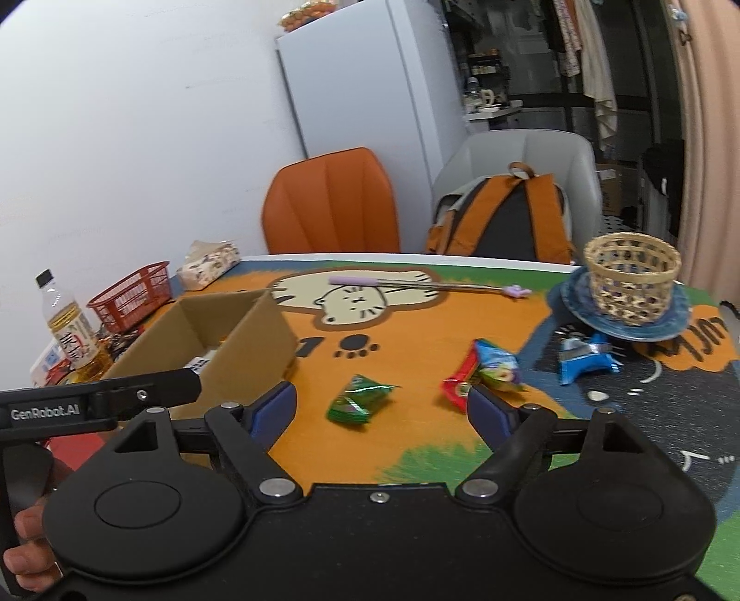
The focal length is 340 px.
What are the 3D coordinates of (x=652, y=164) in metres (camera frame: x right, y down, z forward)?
(1.276, -0.655, 1.133)

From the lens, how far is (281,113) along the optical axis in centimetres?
114.2

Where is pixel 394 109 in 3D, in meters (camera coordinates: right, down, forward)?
(0.051, -0.645, 1.010)

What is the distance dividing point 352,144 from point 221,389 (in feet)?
3.60

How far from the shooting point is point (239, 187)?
105.2 cm

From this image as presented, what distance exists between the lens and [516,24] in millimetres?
2196

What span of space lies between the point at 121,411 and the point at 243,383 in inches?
6.40

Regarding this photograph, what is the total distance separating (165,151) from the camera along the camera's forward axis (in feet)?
2.62

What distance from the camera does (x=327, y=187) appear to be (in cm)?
115.7

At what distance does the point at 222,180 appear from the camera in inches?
38.98

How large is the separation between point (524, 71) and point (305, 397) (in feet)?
10.68

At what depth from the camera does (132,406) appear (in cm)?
12.9

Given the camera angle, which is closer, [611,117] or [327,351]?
[327,351]

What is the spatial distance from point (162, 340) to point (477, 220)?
0.66 metres

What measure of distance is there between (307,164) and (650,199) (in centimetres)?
153.9

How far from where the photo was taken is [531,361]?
317 mm

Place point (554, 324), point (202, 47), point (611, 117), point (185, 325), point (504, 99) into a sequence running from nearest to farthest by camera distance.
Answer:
point (554, 324) → point (185, 325) → point (202, 47) → point (611, 117) → point (504, 99)

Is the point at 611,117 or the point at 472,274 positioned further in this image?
the point at 611,117

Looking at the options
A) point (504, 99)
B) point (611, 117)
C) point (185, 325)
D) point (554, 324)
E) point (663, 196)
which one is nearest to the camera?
point (554, 324)

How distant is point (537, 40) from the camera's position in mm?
2165

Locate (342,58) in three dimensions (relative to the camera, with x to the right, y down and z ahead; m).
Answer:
(-0.124, -0.847, 0.966)

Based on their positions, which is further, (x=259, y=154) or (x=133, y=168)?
(x=259, y=154)

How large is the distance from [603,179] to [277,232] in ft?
7.90
